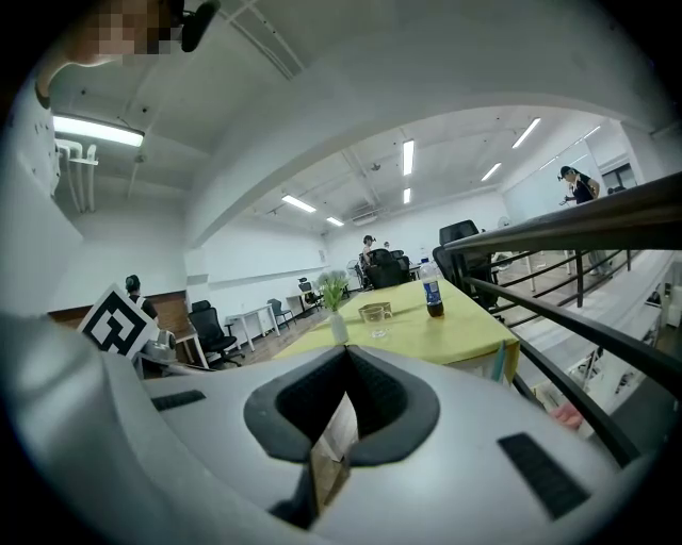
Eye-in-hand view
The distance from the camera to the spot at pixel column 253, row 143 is one hundred forty-seven centimetres.
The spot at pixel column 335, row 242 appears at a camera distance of six hundred fifty-two centimetres.
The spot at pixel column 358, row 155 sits three hundred twenty-nine centimetres from the camera.
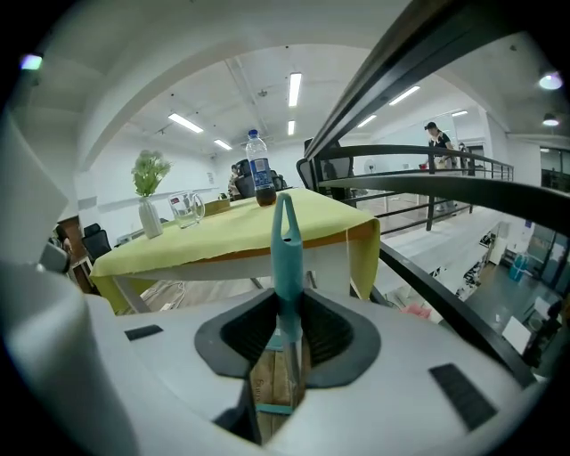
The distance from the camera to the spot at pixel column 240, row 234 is seventeen centimetres.
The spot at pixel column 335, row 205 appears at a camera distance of twenty-two centimetres.
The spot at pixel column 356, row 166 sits five hundred seven centimetres from the camera.
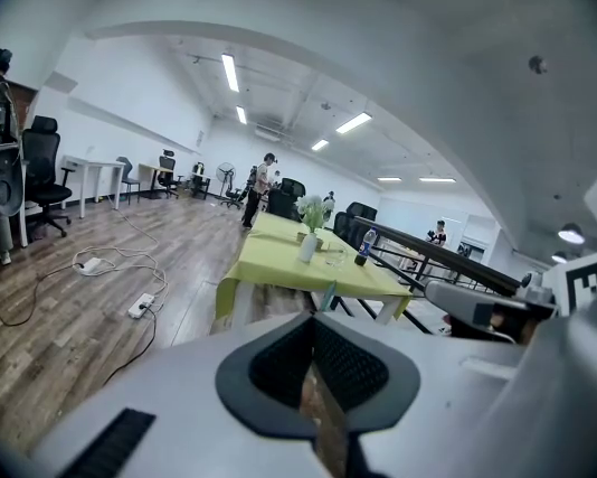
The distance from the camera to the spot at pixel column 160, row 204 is three hundred nine centimetres.
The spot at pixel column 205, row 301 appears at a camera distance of one hundred twenty-six centimetres.
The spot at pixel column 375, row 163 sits five hundred ninety-one centimetres from the camera.
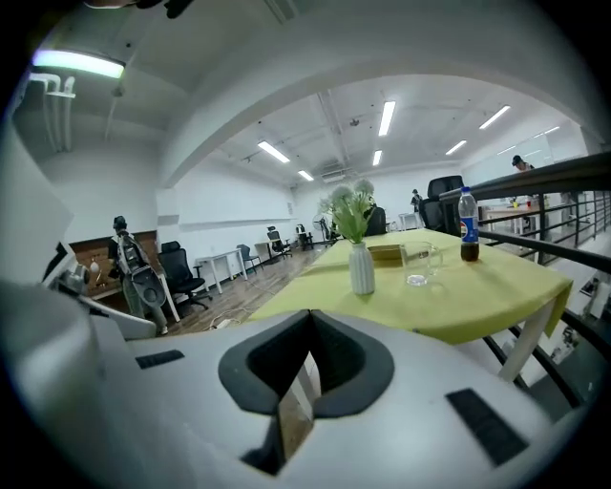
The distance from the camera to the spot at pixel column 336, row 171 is five hundred fifty-eight centimetres.
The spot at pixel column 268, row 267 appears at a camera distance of three hundred ninety-five centimetres.
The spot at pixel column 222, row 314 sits one hundred sixty-seven centimetres from the camera.
